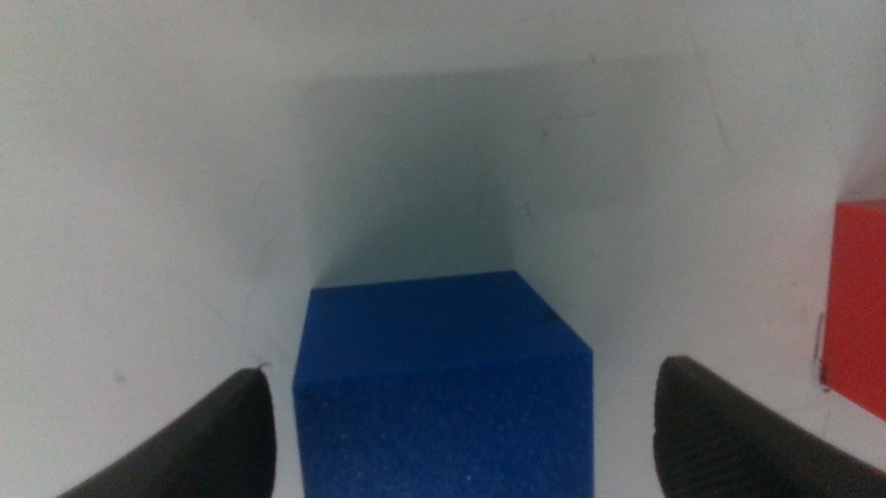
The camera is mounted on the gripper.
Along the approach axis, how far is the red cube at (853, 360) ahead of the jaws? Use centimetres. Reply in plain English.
Ignoring sideways offset, the red cube at (853, 360) is ahead of the fingertips along the tool axis by 3.7 centimeters.
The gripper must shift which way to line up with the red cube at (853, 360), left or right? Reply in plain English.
To reach the red cube at (853, 360), the hand has to go right.
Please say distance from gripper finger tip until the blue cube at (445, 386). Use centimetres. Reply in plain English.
The blue cube at (445, 386) sits 1.5 centimeters from the gripper's fingertips.
